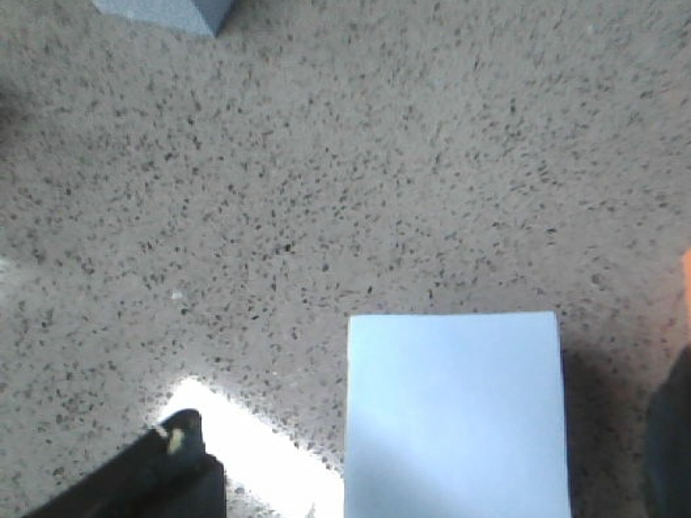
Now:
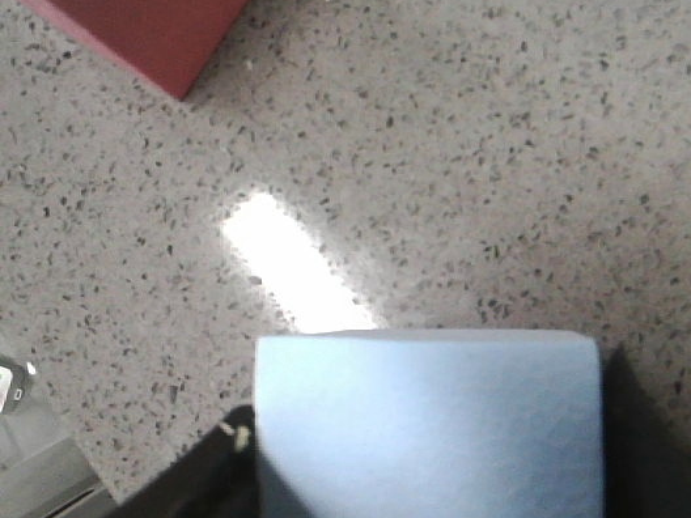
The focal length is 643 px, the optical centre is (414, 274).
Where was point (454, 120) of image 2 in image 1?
[108, 178]
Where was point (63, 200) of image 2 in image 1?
out of view
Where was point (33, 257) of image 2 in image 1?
out of view
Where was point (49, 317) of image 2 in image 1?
out of view
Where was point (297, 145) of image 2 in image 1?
[12, 223]
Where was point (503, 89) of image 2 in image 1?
[134, 152]
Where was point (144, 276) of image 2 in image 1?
out of view
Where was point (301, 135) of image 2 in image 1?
[13, 216]
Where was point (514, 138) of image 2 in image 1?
[146, 177]
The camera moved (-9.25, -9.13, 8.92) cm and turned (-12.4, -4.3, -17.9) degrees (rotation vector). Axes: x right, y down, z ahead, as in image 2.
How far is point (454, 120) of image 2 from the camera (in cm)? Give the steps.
In image 1: (108, 178)
Lens distortion: small
With the camera's turn undone = (108, 178) rotated by (12.4, 4.3, 17.9) degrees = (212, -52)
Disparity in x = 212 - 454 = -242 px
Pixels from centre = 212 - 414 = -202 px
Depth = (focal length · move right - pixels from centre · move ahead) / disparity = (643 · (-9.25) - (-202) · 8.92) / (-242) = (-5947.75 - (-1801.84)) / (-242) = -4145.91 / (-242) = 17.1 cm
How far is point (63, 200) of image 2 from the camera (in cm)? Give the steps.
In image 1: out of view, so can't triangulate
Estimated depth ≈ 18.4 cm
